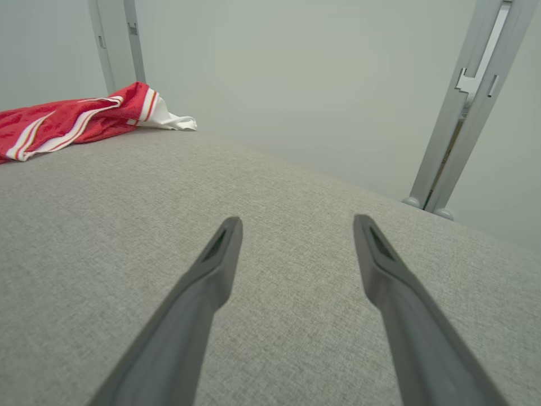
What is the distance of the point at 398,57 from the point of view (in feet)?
1.650

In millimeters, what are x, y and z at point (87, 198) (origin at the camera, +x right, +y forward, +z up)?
(-179, 279, 4)

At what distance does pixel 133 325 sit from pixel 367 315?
0.474ft

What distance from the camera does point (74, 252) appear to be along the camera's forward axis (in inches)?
8.55

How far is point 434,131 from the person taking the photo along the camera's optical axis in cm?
51.9

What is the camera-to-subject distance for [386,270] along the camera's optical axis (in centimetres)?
7.7

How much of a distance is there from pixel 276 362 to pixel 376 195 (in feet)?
0.793

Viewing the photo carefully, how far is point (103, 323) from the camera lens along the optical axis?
16.9cm

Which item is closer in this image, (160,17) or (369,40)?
(369,40)

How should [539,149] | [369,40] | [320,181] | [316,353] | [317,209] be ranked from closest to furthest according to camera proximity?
1. [316,353]
2. [317,209]
3. [320,181]
4. [539,149]
5. [369,40]

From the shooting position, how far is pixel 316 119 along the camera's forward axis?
0.660 metres

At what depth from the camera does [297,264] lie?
0.703ft

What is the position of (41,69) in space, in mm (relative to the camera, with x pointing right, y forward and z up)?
(-707, 865, 413)

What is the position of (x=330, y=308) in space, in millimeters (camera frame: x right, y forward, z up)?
(39, 181, -69)

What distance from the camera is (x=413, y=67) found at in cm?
49.4

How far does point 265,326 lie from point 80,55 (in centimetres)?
113.3

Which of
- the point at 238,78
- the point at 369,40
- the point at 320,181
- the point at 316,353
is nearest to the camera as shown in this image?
the point at 316,353

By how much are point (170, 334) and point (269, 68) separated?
717 mm

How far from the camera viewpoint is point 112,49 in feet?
3.268

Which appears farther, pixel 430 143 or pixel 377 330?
pixel 430 143

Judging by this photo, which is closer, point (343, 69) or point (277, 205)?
point (277, 205)

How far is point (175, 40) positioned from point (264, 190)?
77.1 cm

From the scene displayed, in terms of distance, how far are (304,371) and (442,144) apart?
53.1 centimetres
